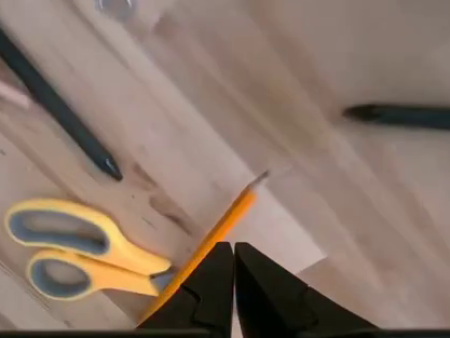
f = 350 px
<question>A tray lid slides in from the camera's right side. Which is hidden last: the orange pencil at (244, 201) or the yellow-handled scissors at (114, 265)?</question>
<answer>The yellow-handled scissors.</answer>
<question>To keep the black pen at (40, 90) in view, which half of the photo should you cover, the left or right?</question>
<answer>Right.</answer>
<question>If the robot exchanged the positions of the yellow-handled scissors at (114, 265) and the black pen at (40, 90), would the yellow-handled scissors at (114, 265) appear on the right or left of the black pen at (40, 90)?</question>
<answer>Left.</answer>
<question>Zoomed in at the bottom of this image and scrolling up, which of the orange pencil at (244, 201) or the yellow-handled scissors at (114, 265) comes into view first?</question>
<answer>The yellow-handled scissors.</answer>
